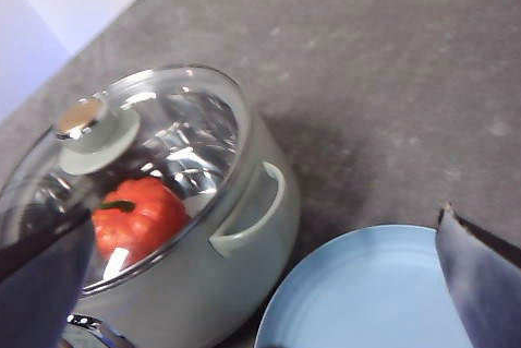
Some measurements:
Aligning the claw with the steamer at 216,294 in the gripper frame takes 1.4 inches to the left and 6.6 inches down.
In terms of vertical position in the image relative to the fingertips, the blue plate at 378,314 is further down.
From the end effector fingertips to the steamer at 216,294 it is 9.6 inches.
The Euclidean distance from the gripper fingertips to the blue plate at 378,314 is 10.9 inches.
